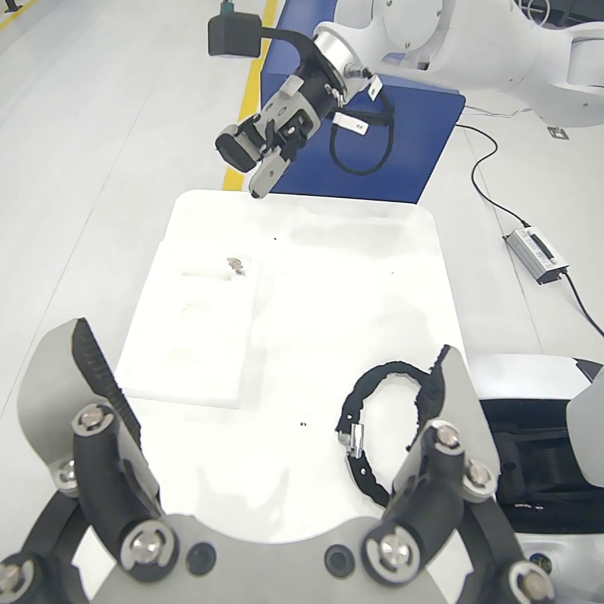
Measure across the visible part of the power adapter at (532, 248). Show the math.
Real span ≈ 28.7 cm
Endpoints: (517, 229), (557, 279)
Apparent span = √((557 - 517)² + (279 - 229)²) = 64 px
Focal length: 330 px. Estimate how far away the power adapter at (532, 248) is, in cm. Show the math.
Depth = focal length × real span / apparent span = 330 × 28.7 / 64 = 148.0 cm
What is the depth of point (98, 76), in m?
2.180
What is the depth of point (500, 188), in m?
1.749
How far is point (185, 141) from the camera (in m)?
1.832
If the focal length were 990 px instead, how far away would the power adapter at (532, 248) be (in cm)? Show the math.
Depth = focal length × real span / apparent span = 990 × 28.7 / 64 = 444.0 cm
